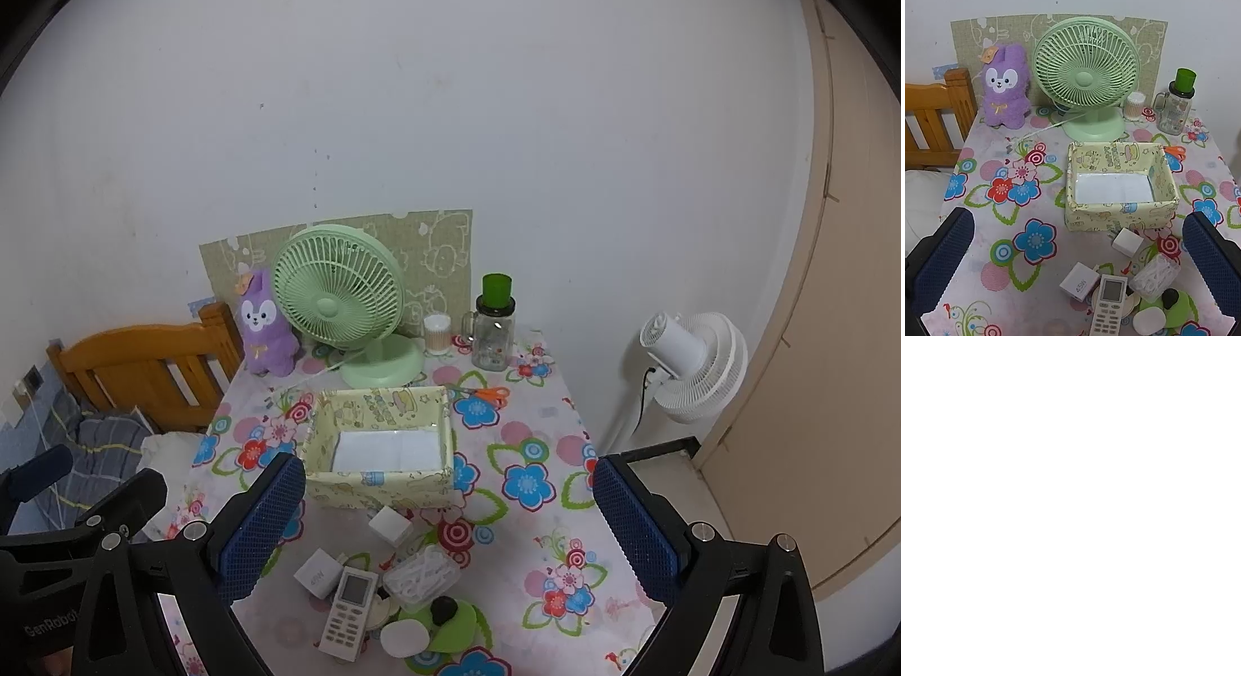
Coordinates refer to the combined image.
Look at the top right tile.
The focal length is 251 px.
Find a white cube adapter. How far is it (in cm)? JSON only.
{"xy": [1128, 241], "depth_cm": 42.4}
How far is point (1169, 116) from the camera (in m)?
0.65
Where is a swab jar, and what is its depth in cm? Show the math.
Position in the image: (1133, 106)
Endpoints: (1127, 121), (1139, 91)
Size in the image = sqrt((1139 - 1127)**2 + (121 - 91)**2) = 32 px
Real size ~ 9.2 cm
Distance from the camera = focal length * real size / size in the image = 251 * 9.2 / 32 = 72.2 cm
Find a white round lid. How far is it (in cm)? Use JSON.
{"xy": [1147, 321], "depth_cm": 31.1}
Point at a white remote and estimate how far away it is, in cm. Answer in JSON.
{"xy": [1108, 308], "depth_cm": 32.8}
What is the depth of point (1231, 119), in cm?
85.2
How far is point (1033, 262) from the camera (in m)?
0.41
